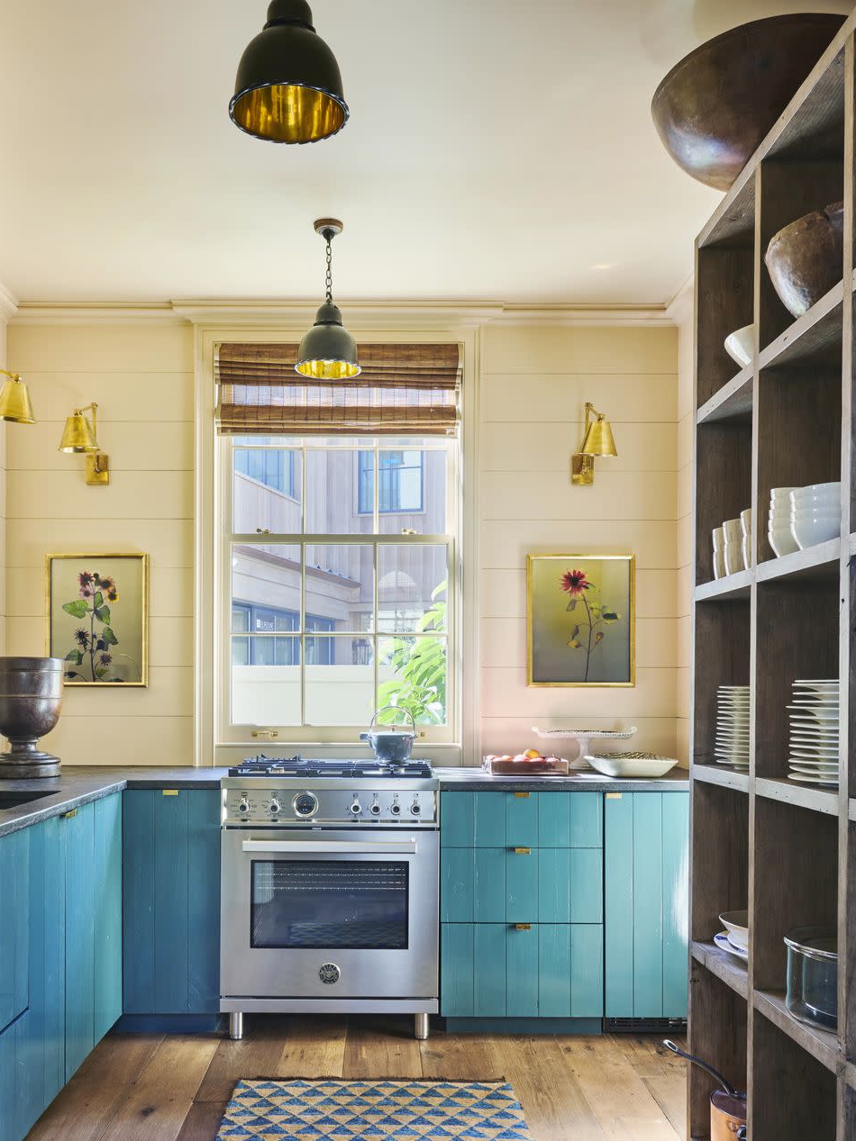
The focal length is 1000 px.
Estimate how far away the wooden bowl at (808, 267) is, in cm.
200.2
